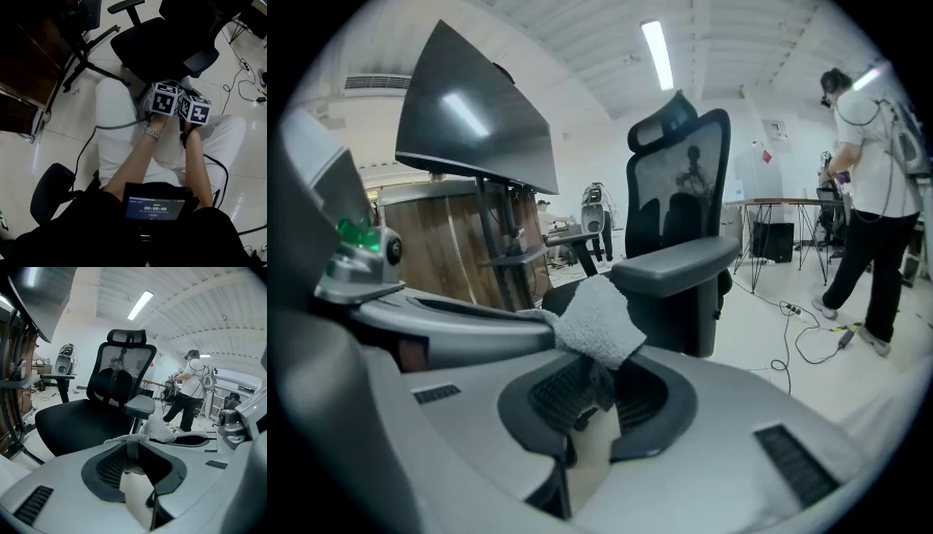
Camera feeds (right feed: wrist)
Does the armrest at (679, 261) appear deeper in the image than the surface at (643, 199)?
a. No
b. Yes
a
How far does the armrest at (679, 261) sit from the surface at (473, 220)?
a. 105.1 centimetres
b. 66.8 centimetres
a
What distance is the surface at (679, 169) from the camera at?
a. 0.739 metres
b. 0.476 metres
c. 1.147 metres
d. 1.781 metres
b
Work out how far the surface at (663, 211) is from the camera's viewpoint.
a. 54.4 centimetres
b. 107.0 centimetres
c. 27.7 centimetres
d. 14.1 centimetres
a
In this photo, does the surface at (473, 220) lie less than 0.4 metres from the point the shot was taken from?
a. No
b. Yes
a
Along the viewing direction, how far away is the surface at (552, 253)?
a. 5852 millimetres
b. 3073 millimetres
b
